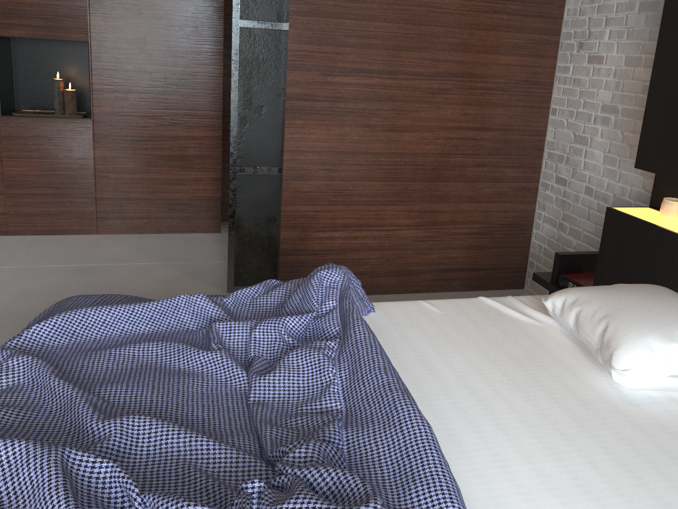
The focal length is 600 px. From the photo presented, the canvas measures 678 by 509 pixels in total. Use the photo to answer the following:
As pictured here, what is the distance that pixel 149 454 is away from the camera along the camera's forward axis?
48.1 inches

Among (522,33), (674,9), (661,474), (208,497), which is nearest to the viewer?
(208,497)

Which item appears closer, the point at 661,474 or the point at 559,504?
the point at 559,504

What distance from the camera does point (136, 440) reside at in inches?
48.5

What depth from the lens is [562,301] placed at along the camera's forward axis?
2096mm

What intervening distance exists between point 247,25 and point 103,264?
5.62 feet

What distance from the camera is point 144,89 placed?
3.94m

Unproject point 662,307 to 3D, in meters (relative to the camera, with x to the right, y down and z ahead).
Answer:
(1.00, 0.16, 1.89)

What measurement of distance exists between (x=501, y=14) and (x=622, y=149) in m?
0.95

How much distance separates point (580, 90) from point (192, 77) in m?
2.45

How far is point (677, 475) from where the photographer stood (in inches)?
56.3

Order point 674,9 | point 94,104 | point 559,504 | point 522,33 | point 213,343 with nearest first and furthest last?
point 559,504 → point 213,343 → point 674,9 → point 522,33 → point 94,104

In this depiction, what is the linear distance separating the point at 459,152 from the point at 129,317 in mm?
2145

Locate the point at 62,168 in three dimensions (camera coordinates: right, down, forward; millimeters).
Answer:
(-1846, -572, 3986)

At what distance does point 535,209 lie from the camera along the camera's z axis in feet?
11.6

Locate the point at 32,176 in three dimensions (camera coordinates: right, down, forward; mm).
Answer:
(-2029, -517, 3957)

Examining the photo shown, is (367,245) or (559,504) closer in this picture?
(559,504)

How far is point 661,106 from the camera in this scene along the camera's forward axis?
2.34 metres

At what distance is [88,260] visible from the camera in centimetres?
371

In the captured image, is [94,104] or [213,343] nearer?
[213,343]

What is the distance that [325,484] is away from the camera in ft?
3.44

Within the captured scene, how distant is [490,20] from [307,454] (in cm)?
267

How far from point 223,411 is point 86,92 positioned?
3500 mm
